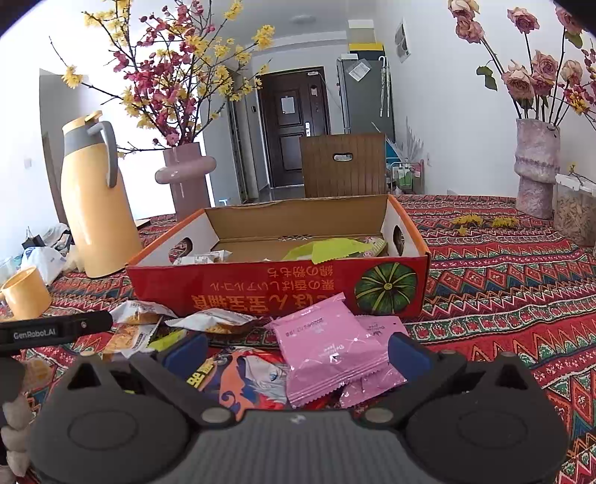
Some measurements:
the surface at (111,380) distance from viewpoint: 2.4 in
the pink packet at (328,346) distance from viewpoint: 7.2 in
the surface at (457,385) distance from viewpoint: 2.8 in
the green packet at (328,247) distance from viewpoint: 9.6 in
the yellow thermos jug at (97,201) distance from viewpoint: 15.1 in
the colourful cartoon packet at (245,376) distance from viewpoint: 6.7 in
